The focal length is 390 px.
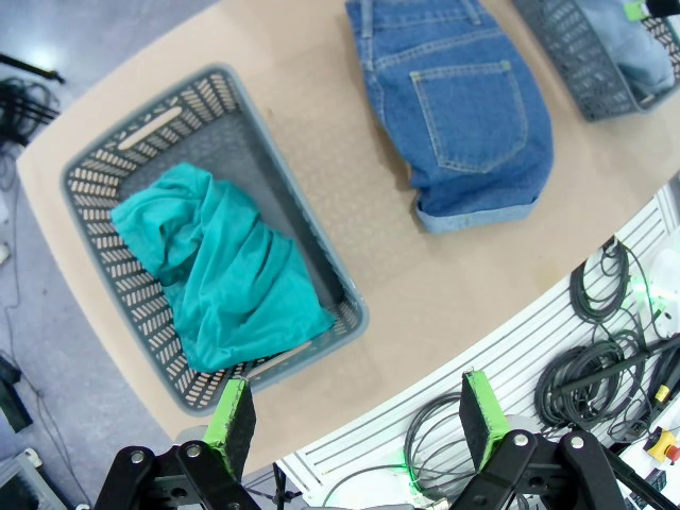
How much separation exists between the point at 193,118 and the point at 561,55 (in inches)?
20.39

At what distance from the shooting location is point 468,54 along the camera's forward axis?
0.399m

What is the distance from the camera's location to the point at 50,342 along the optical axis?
1.254 meters

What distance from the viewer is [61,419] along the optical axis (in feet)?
4.196

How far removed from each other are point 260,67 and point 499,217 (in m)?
0.360

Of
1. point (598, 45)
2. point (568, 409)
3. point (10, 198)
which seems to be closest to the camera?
point (598, 45)

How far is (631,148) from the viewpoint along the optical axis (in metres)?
0.504

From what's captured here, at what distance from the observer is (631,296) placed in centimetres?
68.9

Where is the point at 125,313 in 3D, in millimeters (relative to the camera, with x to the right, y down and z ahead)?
(-214, 58, 347)

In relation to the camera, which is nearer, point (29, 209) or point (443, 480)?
point (443, 480)

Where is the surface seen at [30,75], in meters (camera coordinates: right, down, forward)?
(-1.349, -0.789, 1.161)

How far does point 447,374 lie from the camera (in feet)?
2.159

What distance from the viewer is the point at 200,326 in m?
0.393

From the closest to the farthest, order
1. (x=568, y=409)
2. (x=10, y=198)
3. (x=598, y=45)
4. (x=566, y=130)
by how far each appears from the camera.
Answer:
(x=598, y=45) < (x=566, y=130) < (x=568, y=409) < (x=10, y=198)

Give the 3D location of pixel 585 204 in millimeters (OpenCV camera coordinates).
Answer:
(377, -79, 506)

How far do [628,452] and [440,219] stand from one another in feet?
2.835

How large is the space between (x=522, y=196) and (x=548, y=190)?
93 millimetres

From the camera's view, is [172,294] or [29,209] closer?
[172,294]

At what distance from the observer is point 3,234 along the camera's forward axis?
120.0 cm

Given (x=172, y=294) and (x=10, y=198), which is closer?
(x=172, y=294)

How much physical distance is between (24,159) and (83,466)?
1.570 m

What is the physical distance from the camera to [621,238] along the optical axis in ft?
2.193

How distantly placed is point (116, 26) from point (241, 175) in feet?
4.431
